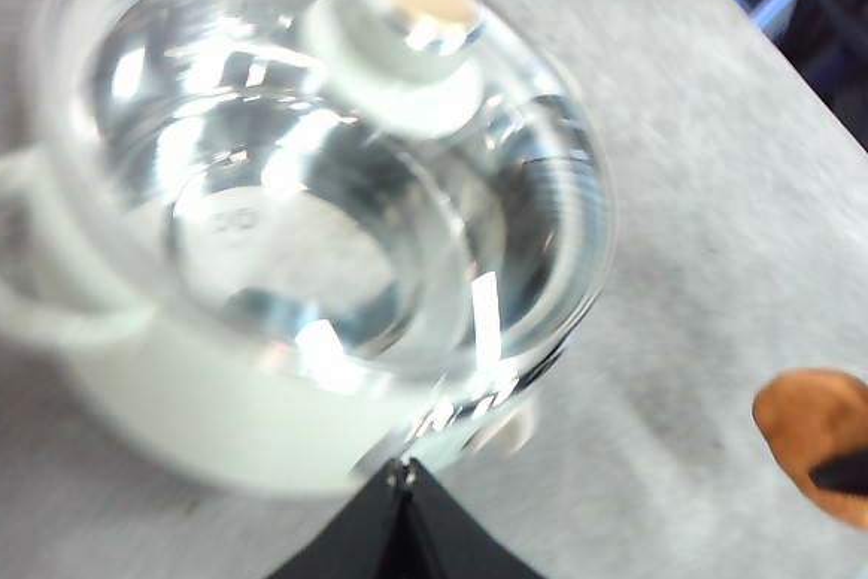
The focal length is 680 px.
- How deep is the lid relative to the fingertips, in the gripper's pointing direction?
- 29.1 centimetres
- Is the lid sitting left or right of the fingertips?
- left
